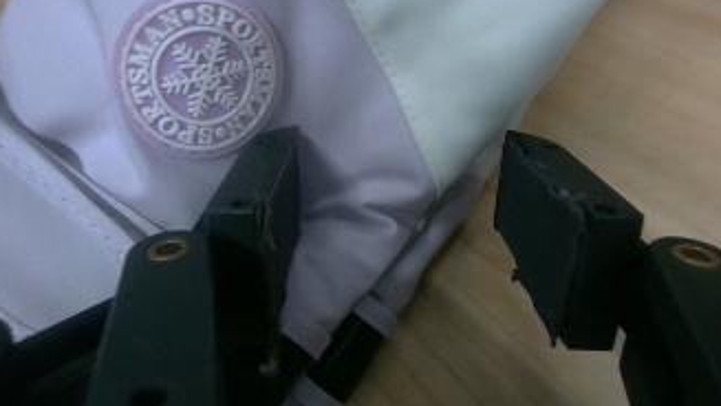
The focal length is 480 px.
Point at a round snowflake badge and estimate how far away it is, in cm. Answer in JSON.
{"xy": [199, 69], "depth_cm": 8.6}
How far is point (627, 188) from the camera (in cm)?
12.1
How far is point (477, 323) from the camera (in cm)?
11.5
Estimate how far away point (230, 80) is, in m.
0.087
